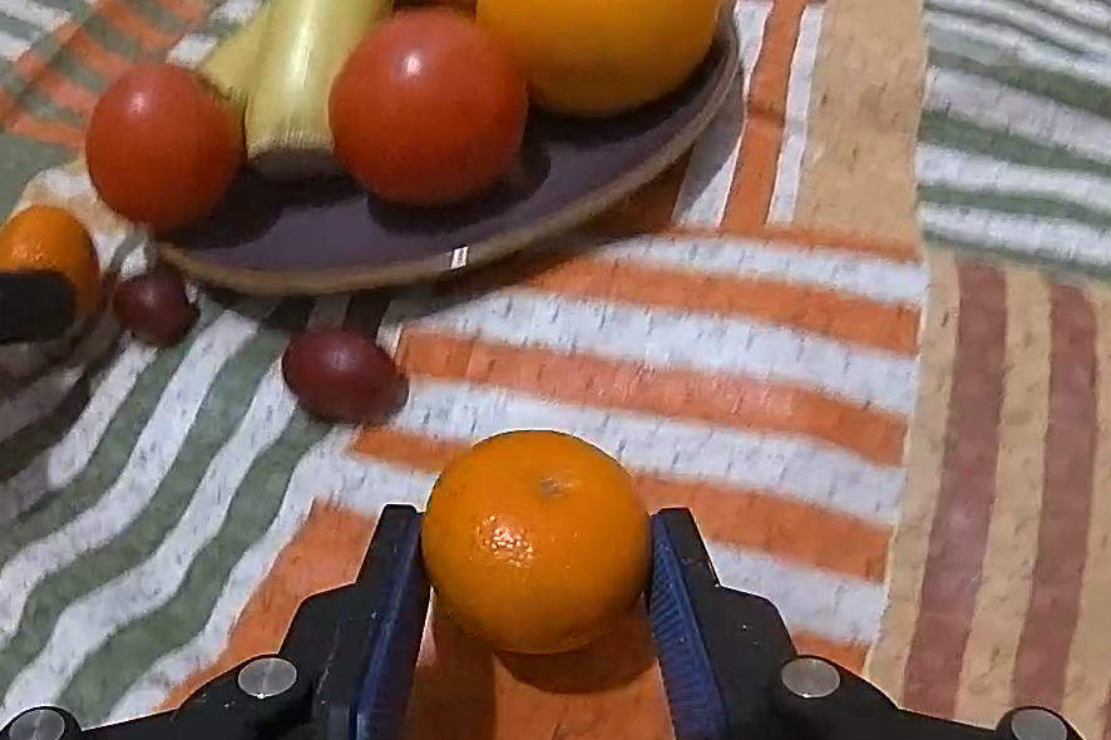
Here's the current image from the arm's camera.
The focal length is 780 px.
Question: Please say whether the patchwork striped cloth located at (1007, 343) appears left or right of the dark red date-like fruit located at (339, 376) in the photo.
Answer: right

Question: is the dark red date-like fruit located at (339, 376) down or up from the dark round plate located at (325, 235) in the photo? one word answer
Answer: down

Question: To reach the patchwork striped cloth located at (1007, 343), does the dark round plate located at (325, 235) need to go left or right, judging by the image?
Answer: right

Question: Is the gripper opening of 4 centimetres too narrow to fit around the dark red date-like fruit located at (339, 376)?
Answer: No.

